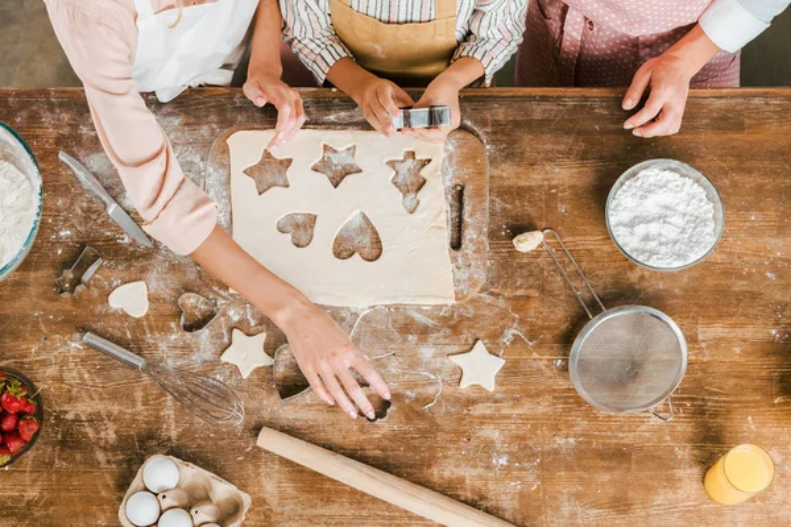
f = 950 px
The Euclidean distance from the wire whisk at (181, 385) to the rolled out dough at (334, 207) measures 0.32 m.
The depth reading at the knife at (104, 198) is 1.29 m.
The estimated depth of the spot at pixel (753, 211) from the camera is 1.29 m.
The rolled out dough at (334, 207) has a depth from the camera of 1.32 m.
